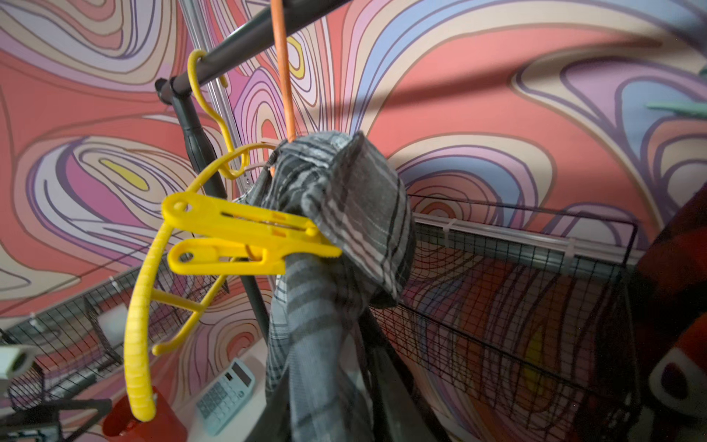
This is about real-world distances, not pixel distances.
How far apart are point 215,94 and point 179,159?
19.0 centimetres

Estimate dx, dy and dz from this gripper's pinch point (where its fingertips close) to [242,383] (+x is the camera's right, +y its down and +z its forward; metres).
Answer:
(-0.276, 0.366, 0.585)

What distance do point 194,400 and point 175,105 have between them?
2.432 feet

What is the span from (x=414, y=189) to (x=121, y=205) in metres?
0.656

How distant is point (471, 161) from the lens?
35.1cm

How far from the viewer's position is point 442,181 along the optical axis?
390 mm

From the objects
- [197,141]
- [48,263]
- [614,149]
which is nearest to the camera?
[614,149]

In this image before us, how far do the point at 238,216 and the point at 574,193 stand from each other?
371 mm

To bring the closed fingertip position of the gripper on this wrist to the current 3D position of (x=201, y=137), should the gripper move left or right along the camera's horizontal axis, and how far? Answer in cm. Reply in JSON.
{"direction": "left", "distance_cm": 19.1}

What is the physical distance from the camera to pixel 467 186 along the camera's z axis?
0.368 meters

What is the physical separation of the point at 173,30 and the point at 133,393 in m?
0.750

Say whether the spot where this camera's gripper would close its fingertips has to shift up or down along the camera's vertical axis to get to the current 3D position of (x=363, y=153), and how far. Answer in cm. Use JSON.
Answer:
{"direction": "up", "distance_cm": 7.7}

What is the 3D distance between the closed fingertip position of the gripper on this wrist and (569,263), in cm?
30.1

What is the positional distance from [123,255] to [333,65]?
2.062 feet

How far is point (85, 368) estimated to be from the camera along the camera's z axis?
1.667 feet

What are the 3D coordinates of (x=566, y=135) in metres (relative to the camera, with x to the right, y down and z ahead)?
(0.251, -0.089, 0.275)

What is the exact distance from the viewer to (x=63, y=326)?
1.721 feet

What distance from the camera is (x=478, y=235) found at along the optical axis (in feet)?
1.085

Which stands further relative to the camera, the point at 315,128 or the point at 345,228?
the point at 315,128

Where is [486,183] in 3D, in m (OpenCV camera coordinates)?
(0.204, -0.049, 0.348)

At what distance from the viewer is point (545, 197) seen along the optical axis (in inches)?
12.11

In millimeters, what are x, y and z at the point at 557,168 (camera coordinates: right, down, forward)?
(254, -57, 290)

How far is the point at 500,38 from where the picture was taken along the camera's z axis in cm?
28.1

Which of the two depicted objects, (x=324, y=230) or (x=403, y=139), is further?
(x=403, y=139)

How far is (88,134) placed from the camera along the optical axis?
0.520 meters

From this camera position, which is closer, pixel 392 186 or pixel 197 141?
pixel 392 186

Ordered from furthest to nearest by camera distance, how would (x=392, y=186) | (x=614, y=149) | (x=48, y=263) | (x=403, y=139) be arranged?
(x=48, y=263)
(x=403, y=139)
(x=614, y=149)
(x=392, y=186)
